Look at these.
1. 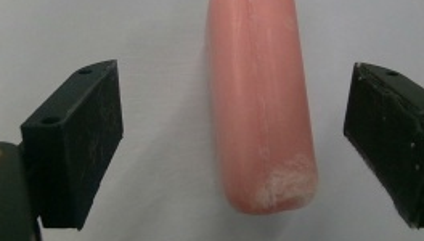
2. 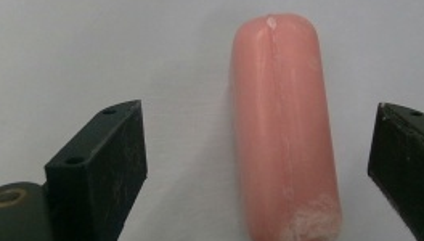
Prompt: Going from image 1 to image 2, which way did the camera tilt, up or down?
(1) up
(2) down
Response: 1

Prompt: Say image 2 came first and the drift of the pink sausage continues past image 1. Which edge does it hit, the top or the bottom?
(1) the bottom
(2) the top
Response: 2

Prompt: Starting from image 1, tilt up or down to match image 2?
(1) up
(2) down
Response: 1

